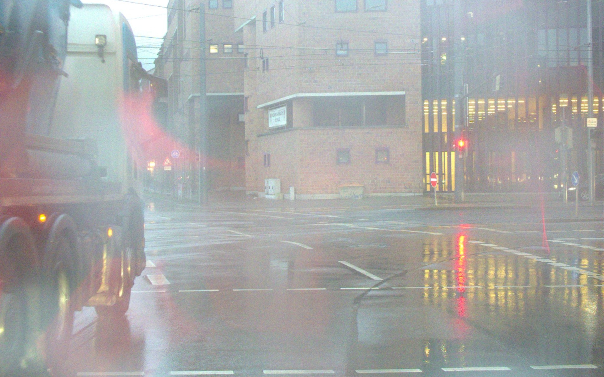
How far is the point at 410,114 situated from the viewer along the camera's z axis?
68241mm

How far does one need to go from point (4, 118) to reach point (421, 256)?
200ft

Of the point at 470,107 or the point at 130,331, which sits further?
the point at 470,107

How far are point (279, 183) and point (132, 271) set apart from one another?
6186 centimetres

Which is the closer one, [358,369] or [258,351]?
[358,369]

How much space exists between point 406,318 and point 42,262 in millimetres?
5821

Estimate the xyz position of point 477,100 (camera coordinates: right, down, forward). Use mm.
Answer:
(9533, -4499, 57876)

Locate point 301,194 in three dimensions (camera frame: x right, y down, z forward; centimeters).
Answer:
(9, 63, 6735)

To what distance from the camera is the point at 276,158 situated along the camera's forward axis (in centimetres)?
7538

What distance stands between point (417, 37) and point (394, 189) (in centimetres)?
942

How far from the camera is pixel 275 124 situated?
77.0 meters

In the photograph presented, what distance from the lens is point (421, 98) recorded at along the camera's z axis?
66331 mm

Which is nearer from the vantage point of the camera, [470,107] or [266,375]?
[266,375]

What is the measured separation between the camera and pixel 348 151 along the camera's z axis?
220ft

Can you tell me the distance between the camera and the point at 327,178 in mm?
66771

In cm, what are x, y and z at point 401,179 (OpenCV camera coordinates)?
(624, -31, 6644)

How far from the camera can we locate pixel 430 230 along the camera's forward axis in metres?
27.0

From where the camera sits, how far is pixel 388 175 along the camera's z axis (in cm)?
6650

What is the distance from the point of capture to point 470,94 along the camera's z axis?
58.3 m

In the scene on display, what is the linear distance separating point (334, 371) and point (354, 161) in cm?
5843

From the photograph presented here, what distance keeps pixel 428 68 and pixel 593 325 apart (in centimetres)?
2774

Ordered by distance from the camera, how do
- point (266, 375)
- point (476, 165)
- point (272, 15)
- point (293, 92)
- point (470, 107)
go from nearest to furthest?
point (266, 375)
point (470, 107)
point (476, 165)
point (293, 92)
point (272, 15)

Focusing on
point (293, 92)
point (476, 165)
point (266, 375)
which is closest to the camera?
point (266, 375)
